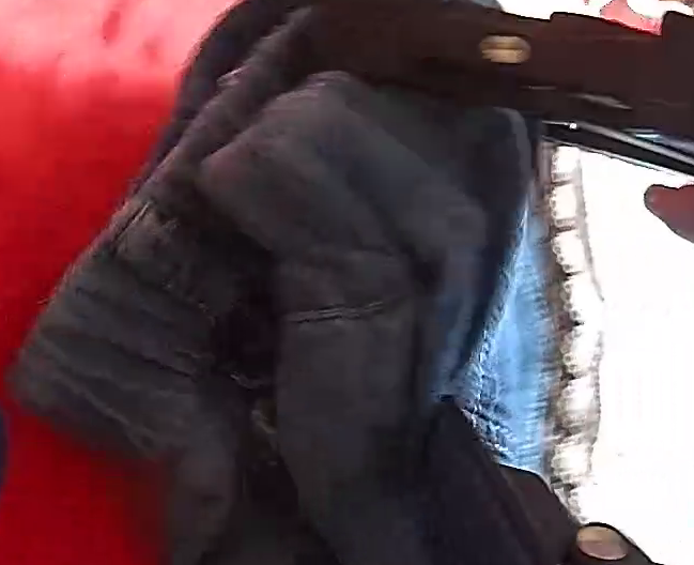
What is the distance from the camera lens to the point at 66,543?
0.115 metres

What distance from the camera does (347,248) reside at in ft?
0.366

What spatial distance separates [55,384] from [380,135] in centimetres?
7.5

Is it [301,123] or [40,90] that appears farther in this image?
[40,90]

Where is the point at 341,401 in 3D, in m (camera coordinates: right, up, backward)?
(-0.001, -0.021, -0.115)

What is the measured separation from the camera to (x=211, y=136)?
11.6cm

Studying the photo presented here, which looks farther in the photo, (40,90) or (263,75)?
(40,90)

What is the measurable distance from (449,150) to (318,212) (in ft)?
0.092

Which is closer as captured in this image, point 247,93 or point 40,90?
point 247,93

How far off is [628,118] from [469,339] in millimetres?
48

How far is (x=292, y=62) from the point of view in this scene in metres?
0.121

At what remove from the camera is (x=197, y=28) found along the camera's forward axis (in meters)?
0.207

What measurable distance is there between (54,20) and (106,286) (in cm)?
10.2

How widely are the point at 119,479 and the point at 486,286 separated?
8.3cm

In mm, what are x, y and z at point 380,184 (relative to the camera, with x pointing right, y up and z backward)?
(6, 16, -111)

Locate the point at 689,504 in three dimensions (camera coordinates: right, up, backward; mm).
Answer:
(163, -102, -264)

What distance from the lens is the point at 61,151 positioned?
0.151 meters

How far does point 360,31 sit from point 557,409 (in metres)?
0.157

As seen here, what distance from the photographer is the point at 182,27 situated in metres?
0.203

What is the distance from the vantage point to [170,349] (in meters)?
0.115

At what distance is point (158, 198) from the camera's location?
11.2 cm
